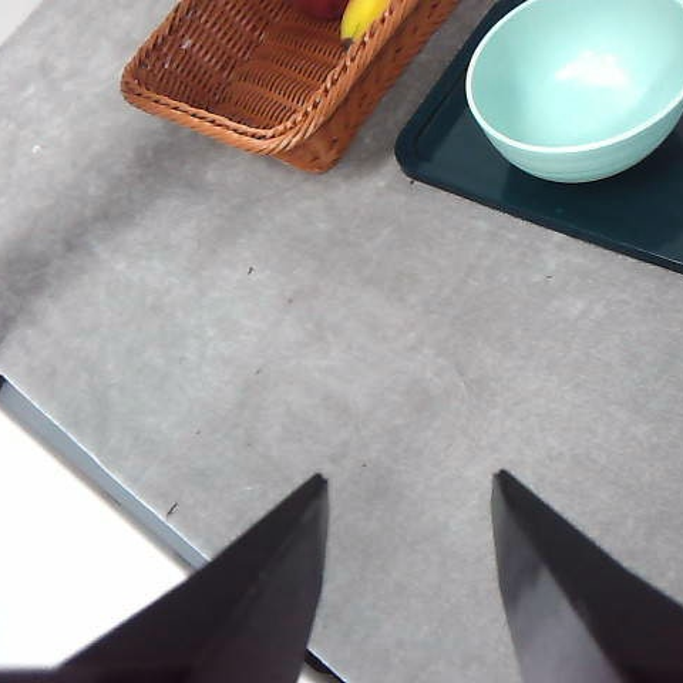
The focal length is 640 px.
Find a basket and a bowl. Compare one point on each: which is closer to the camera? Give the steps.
Basket: at (255, 74), depth ~ 50.2 cm
Bowl: at (581, 84), depth ~ 38.8 cm
Compare the depths: 38.8 < 50.2
Closer: bowl
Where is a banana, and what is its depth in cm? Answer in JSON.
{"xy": [356, 27], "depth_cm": 42.1}
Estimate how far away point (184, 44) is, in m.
0.49
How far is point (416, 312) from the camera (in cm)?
36.9
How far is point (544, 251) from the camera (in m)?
0.36
